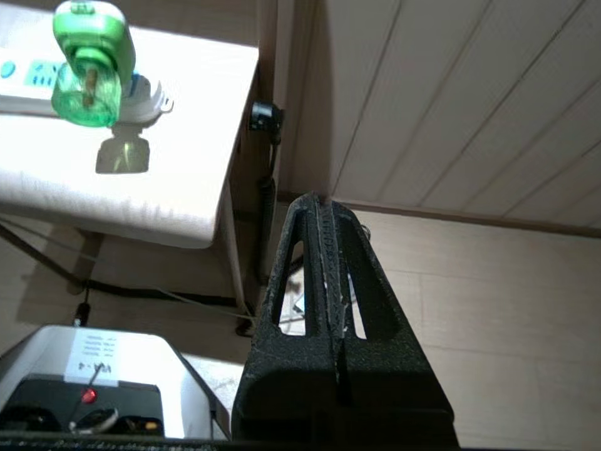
the spot at pixel 459,101 distance from lens:
0.686 m
depth at the spot at pixel 237,62:
0.391 m
front-most of the spot at pixel 156,158, the spot at pixel 553,262:
The spot at pixel 156,158
the spot at pixel 124,81 camera distance:
0.296 m
estimated depth of the spot at pixel 482,303:
1.138 m
the spot at pixel 102,89 depth:
0.274 m
Distance (the spot at pixel 482,303, the spot at pixel 102,89):
1.118 m
